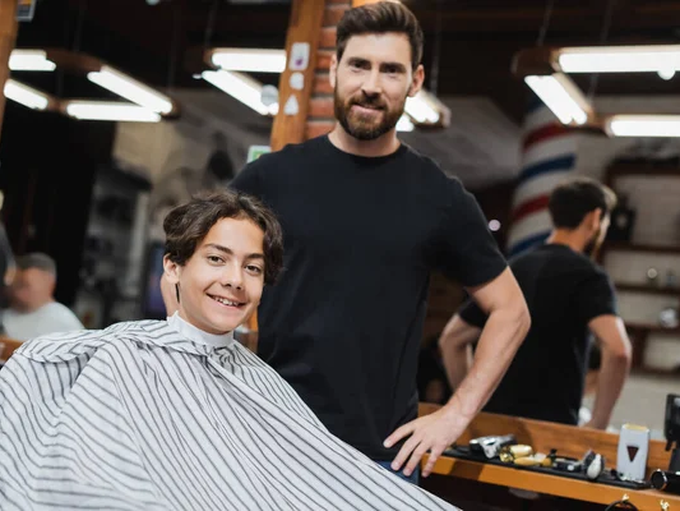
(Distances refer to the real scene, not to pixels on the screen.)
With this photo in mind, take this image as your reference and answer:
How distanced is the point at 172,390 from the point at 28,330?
8.07 feet

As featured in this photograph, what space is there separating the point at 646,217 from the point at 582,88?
3.82 feet

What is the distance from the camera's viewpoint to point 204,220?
2007 mm

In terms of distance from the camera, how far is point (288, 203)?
83.8 inches

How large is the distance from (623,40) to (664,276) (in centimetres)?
339

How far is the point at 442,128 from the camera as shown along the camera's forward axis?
5.43 meters

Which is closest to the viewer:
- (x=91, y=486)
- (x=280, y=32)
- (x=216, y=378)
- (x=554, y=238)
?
(x=91, y=486)

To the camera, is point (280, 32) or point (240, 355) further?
point (280, 32)

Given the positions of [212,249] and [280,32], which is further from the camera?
[280,32]

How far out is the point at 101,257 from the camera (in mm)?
6565

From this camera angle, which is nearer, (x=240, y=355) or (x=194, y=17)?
(x=240, y=355)

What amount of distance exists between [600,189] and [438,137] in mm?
5734

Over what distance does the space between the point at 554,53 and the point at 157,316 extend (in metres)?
2.92

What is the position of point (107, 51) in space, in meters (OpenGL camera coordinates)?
(-1.73, 1.52, -6.77)

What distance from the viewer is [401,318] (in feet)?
6.83

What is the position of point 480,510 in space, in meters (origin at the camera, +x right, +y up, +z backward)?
(0.44, -0.80, -2.85)

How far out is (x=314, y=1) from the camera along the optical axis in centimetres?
338

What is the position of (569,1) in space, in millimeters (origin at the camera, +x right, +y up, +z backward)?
(1504, 1659, -5922)

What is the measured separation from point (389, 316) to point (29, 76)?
333 cm

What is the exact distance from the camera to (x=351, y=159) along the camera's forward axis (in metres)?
2.15

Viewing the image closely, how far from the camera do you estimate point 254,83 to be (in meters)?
5.08

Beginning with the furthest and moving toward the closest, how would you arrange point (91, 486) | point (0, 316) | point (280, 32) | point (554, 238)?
point (280, 32), point (0, 316), point (554, 238), point (91, 486)

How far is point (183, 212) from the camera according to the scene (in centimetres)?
206
